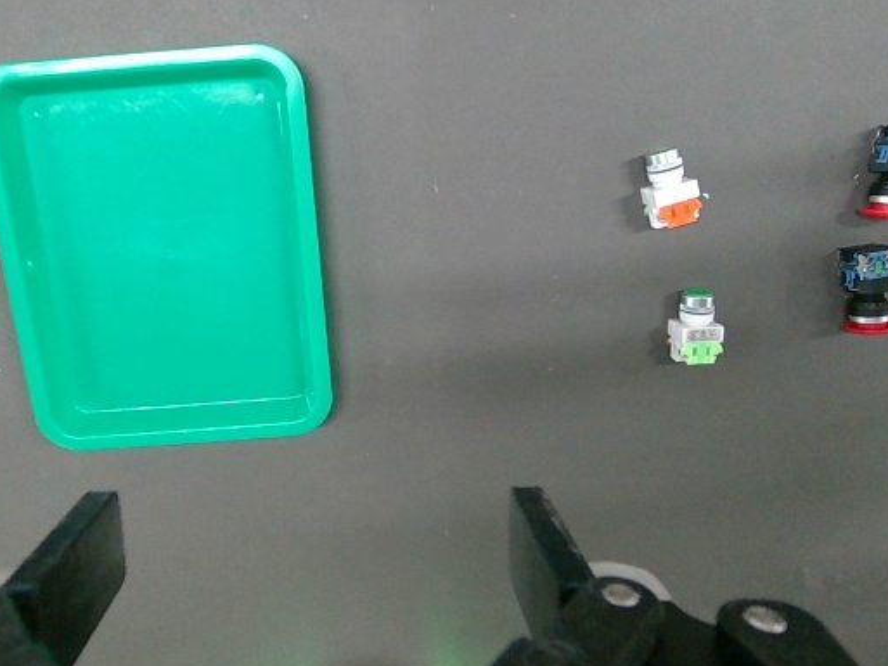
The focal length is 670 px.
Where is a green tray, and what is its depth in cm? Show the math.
Position in the image: (149, 177)
Endpoints: (134, 54), (169, 444)
Apparent size = sqrt((169 - 134)^2 + (444 - 54)^2) = 392 px
True size ≈ 33.2 cm
Distance = focal length * true size / apparent size = 670 * 33.2 / 392 = 56.7 cm
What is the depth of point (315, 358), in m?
0.578
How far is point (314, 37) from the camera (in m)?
0.543
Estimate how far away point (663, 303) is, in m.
0.599
